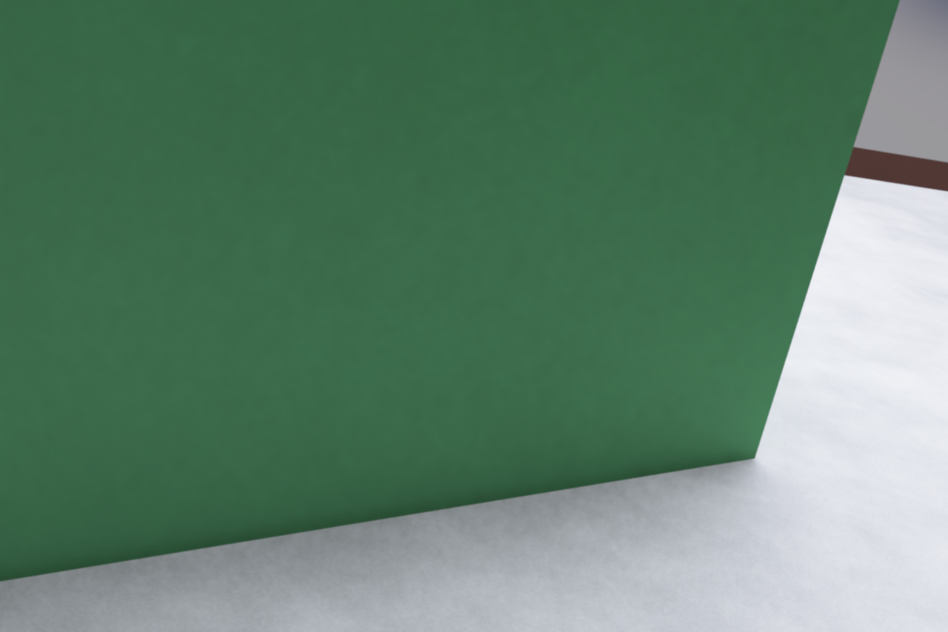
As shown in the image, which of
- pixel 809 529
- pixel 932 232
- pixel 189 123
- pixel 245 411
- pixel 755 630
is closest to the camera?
pixel 189 123

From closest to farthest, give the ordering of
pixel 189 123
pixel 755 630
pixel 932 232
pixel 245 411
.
pixel 189 123 < pixel 245 411 < pixel 755 630 < pixel 932 232

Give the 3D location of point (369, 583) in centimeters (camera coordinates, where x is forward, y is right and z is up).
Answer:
(35.9, -2.7, -6.9)

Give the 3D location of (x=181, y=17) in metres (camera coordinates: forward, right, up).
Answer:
(0.295, -0.062, 0.063)

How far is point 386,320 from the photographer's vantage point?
0.363 metres

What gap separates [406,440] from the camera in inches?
15.13

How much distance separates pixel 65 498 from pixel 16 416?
1.06 inches

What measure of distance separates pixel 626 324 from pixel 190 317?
14.6 cm

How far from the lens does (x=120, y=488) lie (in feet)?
1.097

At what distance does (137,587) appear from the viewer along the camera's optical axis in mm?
334

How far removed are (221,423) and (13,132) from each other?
0.094 meters

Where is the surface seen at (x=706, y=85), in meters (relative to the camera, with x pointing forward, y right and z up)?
(0.398, 0.067, 0.066)

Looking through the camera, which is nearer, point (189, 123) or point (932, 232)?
point (189, 123)

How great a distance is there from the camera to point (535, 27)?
0.353 meters

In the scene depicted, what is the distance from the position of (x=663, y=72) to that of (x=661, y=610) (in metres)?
0.148

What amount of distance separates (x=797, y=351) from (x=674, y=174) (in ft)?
0.747

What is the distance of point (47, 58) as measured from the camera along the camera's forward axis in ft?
0.923

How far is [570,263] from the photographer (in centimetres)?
39.5

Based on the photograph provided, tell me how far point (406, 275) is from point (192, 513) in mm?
81

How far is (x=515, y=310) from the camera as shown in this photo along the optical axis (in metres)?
0.389

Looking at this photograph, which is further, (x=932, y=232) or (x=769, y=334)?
(x=932, y=232)

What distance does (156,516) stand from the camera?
13.55 inches

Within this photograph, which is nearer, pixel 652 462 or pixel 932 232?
pixel 652 462
